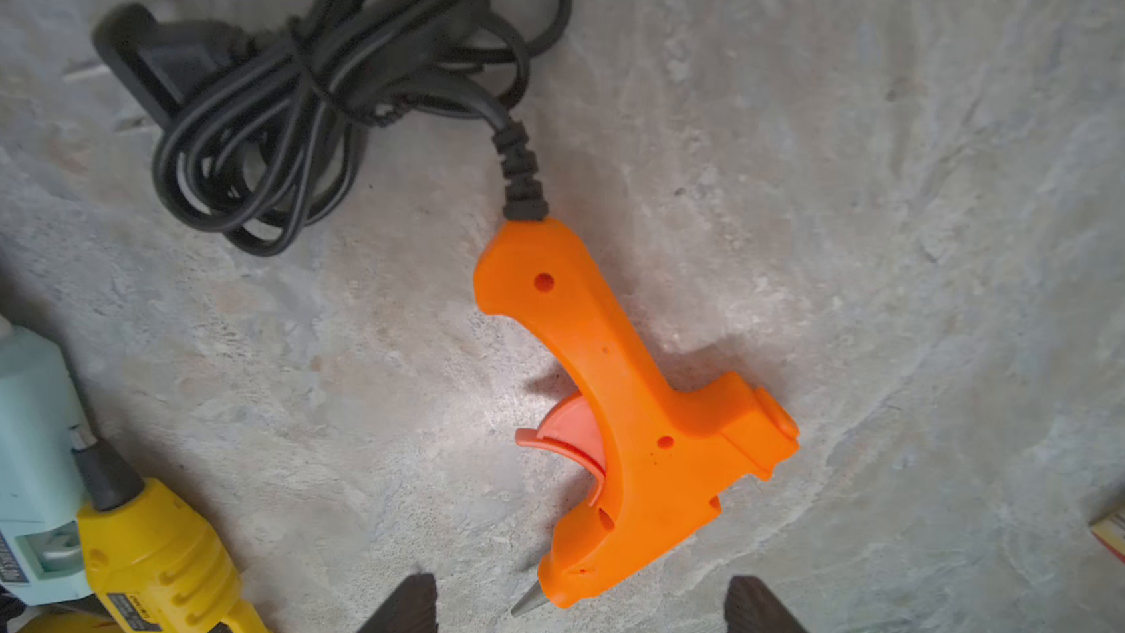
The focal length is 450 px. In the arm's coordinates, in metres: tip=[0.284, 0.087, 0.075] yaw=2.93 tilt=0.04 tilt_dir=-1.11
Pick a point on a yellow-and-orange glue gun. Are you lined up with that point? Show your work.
Yellow-and-orange glue gun: at (663, 444)
Spot straight below the gripper: (587, 438)
Error right in the image ≈ 0.023 m
Error up in the image ≈ 0.004 m
Image right, in the arm's axes = (cos(yaw), sin(yaw)) = (cos(2.93), sin(2.93)) = (-0.978, 0.210)
Image up, in the arm's axes = (-sin(yaw), cos(yaw)) = (-0.210, -0.978)
Move = error right · image right + error up · image up = 0.023 · (-0.978, 0.210) + 0.004 · (-0.210, -0.978) = (-0.023, 0.001) m
Goal = tip + move = (0.284, 0.087) + (-0.023, 0.001) = (0.261, 0.088) m
Distance to move = √((-0.023)² + 0.001²) = 0.023 m
Lined up (within 0.02 m)? 0.023 ≥ 0.02, so no
